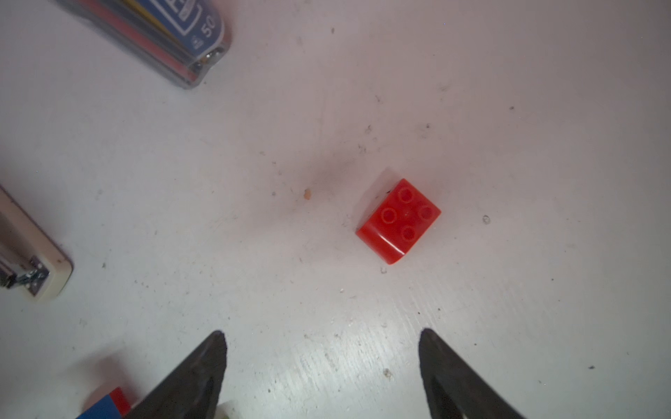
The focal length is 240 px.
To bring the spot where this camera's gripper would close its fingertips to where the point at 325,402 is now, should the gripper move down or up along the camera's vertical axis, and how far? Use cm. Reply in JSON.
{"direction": "down", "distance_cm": 8.9}

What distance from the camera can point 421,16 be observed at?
173 mm

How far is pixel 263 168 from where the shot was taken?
187 mm

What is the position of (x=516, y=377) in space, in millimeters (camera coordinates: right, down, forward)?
(134, 111, 165)

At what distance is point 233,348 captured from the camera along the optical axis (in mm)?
190

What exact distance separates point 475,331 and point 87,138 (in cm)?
34.9

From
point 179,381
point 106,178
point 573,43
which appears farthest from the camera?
point 106,178

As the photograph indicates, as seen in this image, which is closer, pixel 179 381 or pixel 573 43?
pixel 179 381

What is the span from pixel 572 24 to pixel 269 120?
0.222 meters

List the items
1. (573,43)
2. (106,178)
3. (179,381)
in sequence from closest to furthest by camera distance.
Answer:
(179,381), (573,43), (106,178)

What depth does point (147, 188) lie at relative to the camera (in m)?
0.200

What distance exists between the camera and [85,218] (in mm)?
207

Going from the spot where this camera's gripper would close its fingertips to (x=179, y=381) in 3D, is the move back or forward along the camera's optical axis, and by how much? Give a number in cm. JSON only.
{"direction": "back", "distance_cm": 2.7}

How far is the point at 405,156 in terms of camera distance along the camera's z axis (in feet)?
0.569

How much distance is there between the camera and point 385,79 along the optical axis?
0.576 ft

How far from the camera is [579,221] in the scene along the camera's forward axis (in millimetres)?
160

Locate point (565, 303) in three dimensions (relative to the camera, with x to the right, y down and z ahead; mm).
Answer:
(165, 60, 161)

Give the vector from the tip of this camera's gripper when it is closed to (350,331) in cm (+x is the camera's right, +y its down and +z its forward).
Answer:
(1.9, 3.6, 8.3)

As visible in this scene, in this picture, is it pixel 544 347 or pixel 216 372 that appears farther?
pixel 544 347

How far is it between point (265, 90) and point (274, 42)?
1.40 inches

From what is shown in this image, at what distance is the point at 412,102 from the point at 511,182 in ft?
0.286

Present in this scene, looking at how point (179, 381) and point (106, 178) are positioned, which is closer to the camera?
point (179, 381)

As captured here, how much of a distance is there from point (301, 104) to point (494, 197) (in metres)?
0.156

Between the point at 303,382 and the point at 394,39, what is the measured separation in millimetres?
254

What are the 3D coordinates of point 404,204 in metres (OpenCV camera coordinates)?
(0.053, -0.003, 0.155)

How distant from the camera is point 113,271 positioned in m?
0.204

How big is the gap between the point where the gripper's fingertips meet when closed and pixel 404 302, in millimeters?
99
